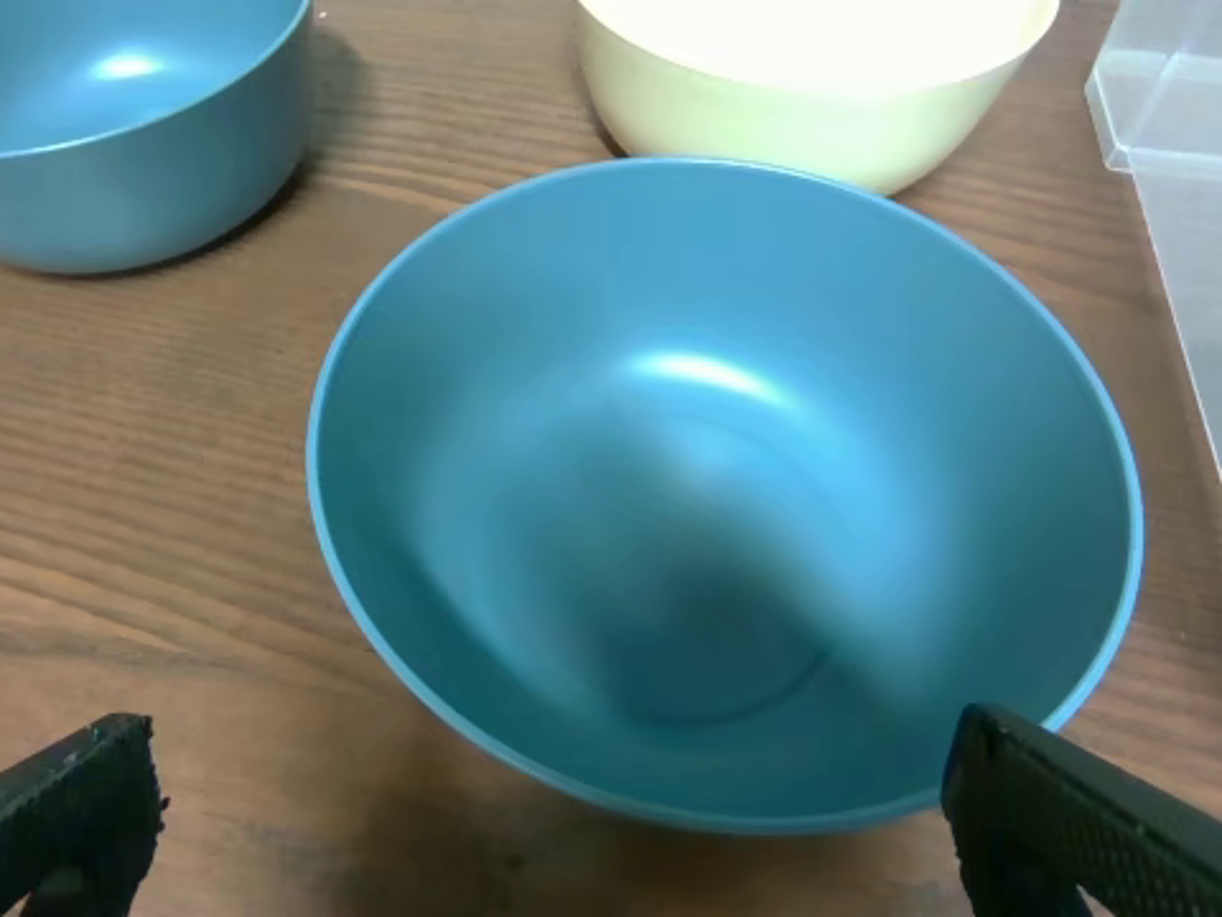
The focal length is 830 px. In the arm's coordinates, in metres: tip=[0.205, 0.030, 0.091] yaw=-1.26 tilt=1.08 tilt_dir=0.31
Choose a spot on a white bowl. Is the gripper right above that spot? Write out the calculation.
White bowl: pixel (843, 87)
Where the gripper would land: (528, 889)
Offset right in the image ≈ 0.090 m
Offset up in the image ≈ 0.200 m
Image right, in the arm's axes = (cos(yaw), sin(yaw)) = (cos(-1.26), sin(-1.26)) = (0.306, -0.952)
Image up, in the arm's axes = (-sin(yaw), cos(yaw)) = (0.952, 0.306)
Move = offset right × image right + offset up × image up = 0.090 × (0.306, -0.952) + 0.200 × (0.952, 0.306) = (0.218, -0.024) m
New position = tip + move = (0.205, 0.030) + (0.218, -0.024) = (0.423, 0.006) m
Length of the move = √(0.218² + (-0.024)²) = 0.219 m
Lined up (within 0.02 m)? 0.219 ≥ 0.02, so no
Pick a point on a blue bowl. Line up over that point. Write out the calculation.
Blue bowl: pixel (724, 487)
Where the gripper would land: (528, 889)
Offset right in the image ≈ 0.053 m
Offset up in the image ≈ 0.101 m
Image right, in the arm's axes = (cos(yaw), sin(yaw)) = (cos(-1.26), sin(-1.26)) = (0.306, -0.952)
Image up, in the arm's axes = (-sin(yaw), cos(yaw)) = (0.952, 0.306)
Move = offset right × image right + offset up × image up = 0.053 × (0.306, -0.952) + 0.101 × (0.952, 0.306) = (0.112, -0.020) m
New position = tip + move = (0.205, 0.030) + (0.112, -0.020) = (0.317, 0.010) m
Length of the move = √(0.112² + (-0.020)²) = 0.114 m
Lined up before moving (within 0.02 m)? 0.114 ≥ 0.02, so no
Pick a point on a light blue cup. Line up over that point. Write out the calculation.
Light blue cup: pixel (113, 77)
Where the gripper would land: (528, 889)
Offset right in the image ≈ -0.179 m
Offset up in the image ≈ 0.305 m
Image right, in the arm's axes = (cos(yaw), sin(yaw)) = (cos(-1.26), sin(-1.26)) = (0.306, -0.952)
Image up, in the arm's axes = (-sin(yaw), cos(yaw)) = (0.952, 0.306)
Move = offset right × image right + offset up × image up = -0.179 × (0.306, -0.952) + 0.305 × (0.952, 0.306) = (0.236, 0.264) m
New position = tip + move = (0.205, 0.030) + (0.236, 0.264) = (0.441, 0.294) m
Length of the move = √(0.236² + 0.264²) = 0.354 m
Lined up before moving (within 0.02 m)? 0.354 ≥ 0.02, so no
